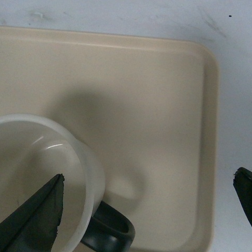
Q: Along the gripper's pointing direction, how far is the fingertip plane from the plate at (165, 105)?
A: about 12.4 centimeters
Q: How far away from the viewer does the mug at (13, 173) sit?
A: about 18.6 centimeters
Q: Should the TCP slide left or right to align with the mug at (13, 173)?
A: left
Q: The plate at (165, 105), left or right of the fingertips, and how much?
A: 3.5 centimeters to the right
